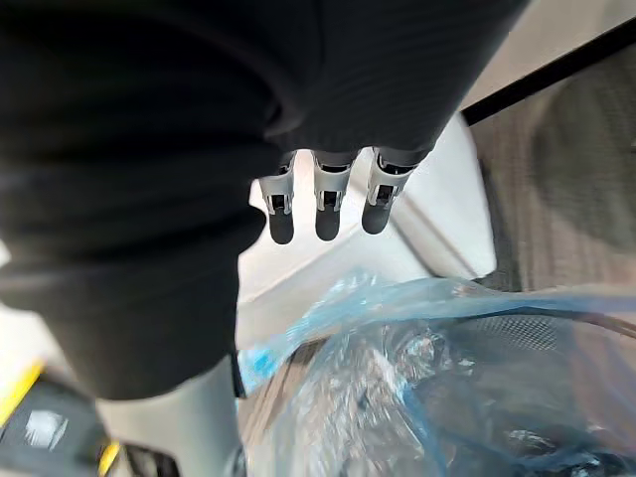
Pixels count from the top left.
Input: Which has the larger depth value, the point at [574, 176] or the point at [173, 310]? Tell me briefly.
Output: Probably the point at [574, 176].
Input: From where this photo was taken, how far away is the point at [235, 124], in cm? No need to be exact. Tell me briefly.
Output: It's about 5 centimetres away.
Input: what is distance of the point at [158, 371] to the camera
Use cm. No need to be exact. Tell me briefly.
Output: 6 centimetres.
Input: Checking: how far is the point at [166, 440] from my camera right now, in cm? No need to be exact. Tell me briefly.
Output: Close to 6 centimetres.
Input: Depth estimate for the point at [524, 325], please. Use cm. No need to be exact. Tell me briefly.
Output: That's 18 centimetres.
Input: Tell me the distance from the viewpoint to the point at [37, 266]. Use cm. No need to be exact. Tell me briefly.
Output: That's 5 centimetres.
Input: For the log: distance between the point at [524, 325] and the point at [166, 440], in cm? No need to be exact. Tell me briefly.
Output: About 20 centimetres, straight-line.
